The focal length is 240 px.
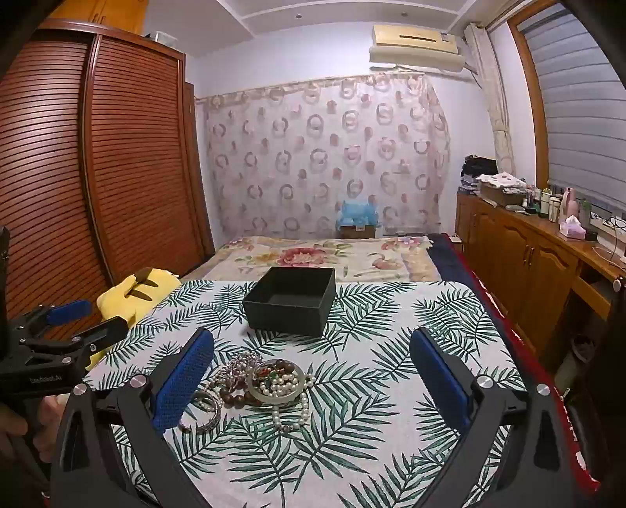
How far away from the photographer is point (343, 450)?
0.621 feet

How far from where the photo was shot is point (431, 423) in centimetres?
19.7

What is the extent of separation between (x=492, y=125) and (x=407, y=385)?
2303 millimetres

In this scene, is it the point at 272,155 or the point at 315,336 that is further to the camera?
the point at 272,155

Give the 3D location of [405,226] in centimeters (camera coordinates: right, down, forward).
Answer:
(88.1, -34.8, 212.8)

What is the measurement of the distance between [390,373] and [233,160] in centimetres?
234.1

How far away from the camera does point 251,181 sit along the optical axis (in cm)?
218.8

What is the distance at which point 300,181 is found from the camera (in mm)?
2141

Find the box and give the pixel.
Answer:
(292, 299)

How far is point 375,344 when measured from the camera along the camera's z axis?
33.1 cm

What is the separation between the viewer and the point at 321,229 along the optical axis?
90.52 inches

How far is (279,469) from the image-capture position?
6.80 inches

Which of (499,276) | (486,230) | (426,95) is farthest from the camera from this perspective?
(426,95)

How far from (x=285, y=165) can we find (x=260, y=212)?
520 millimetres

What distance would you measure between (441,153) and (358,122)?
31.59 inches

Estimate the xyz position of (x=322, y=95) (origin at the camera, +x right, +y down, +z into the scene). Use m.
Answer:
(0.101, -1.513, 1.780)

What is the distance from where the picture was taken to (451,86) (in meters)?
1.511

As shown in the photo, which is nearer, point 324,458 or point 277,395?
point 324,458
